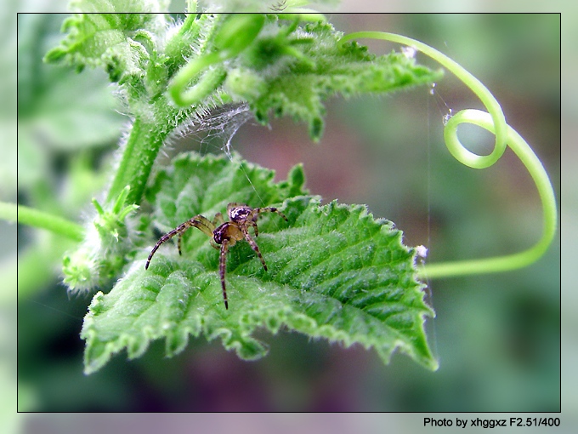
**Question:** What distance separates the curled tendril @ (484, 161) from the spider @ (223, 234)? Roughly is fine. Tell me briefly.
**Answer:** Taking depth into account, the curled tendril @ (484, 161) and the spider @ (223, 234) are 3 centimetres apart.

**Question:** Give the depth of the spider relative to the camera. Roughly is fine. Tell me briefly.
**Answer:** The spider is at a depth of 9 centimetres.

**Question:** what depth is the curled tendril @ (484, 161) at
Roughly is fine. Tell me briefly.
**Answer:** The curled tendril @ (484, 161) sits 9 centimetres from the camera.

